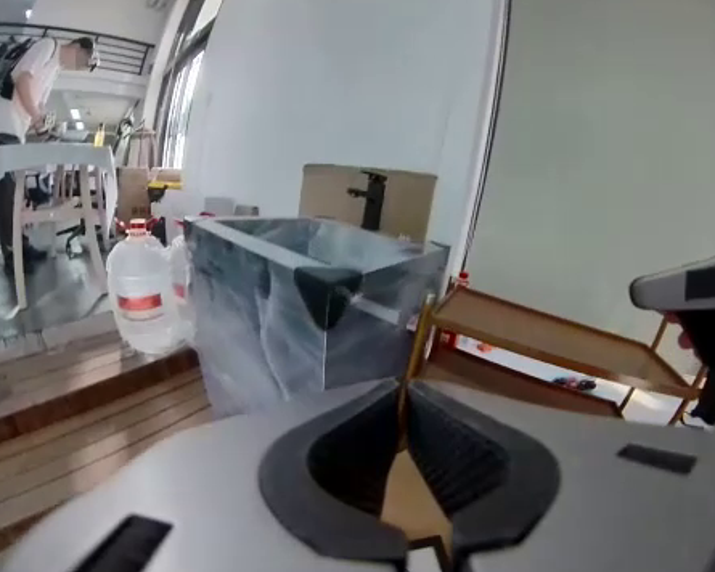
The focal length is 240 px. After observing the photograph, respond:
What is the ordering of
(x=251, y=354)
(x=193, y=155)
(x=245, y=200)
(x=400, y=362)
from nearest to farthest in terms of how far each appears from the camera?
(x=251, y=354), (x=400, y=362), (x=245, y=200), (x=193, y=155)

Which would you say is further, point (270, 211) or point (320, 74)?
point (270, 211)

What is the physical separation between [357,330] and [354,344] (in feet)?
0.08

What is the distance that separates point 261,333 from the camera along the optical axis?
0.40 meters

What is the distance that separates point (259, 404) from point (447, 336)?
24.61 inches

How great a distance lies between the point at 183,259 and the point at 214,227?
2.241 ft

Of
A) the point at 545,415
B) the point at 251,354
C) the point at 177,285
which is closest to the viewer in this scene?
the point at 545,415

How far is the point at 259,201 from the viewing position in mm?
1278

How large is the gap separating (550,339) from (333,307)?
519mm

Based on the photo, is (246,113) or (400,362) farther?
(246,113)

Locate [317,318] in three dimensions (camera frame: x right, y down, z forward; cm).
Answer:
(-4.9, 4.0, 30.2)

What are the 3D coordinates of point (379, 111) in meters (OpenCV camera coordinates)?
(0.061, -0.631, 0.751)

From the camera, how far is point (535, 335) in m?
0.48

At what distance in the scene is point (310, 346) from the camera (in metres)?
0.32

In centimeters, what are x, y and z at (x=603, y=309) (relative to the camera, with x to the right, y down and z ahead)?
(86.6, 10.9, 60.6)

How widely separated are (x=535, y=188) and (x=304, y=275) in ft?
2.74

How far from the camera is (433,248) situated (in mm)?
594

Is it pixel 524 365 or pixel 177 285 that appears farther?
pixel 177 285

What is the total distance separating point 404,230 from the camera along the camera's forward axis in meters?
0.78

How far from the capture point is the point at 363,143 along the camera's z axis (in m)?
0.82

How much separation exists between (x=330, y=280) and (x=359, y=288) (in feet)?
0.19

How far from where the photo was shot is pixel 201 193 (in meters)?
1.77

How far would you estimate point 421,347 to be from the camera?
56.9 cm
